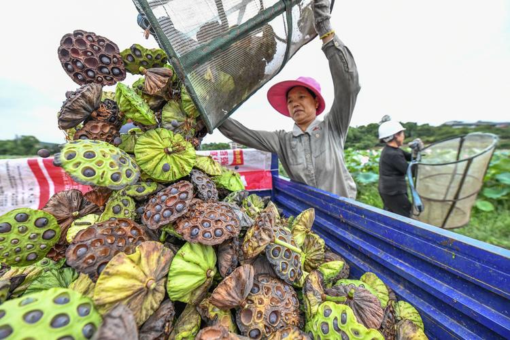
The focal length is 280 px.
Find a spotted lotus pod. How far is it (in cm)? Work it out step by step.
Position in the image: (97, 164)
Edge pixels: (56, 154), (139, 175)
Apparent span = sqrt((139 - 56)^2 + (175 - 154)^2) = 86 px
Real span ≈ 12.0 cm
Distance = focal length * real span / apparent span = 280 * 12.0 / 86 = 39.1 cm
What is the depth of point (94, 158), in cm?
38.7
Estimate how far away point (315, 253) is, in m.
0.523
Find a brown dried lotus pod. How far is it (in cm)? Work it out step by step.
Position in the image: (103, 245)
Edge pixels: (67, 263), (140, 226)
Apparent span = sqrt((140 - 67)^2 + (263 - 226)^2) = 82 px
Real span ≈ 11.0 cm
Distance = focal length * real span / apparent span = 280 * 11.0 / 82 = 37.6 cm
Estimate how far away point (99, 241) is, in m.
0.373
